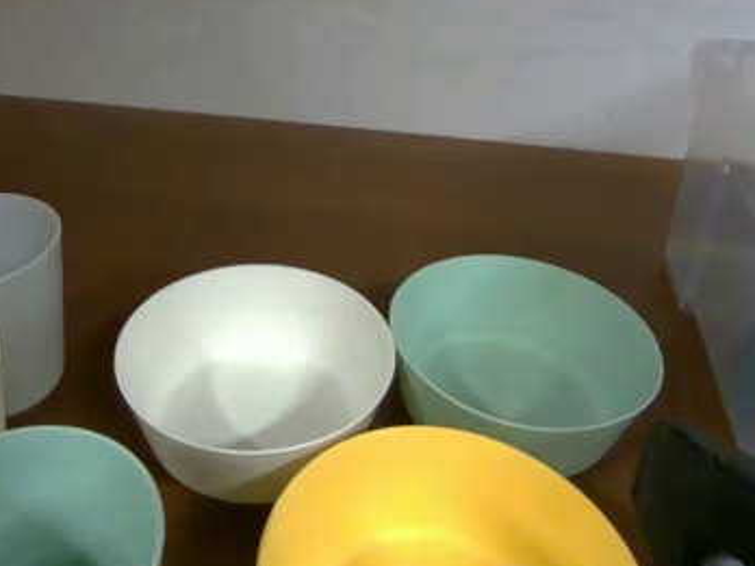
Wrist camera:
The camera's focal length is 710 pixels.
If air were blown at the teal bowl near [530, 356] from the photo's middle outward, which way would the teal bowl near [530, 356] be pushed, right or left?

right

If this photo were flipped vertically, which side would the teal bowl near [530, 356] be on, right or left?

right

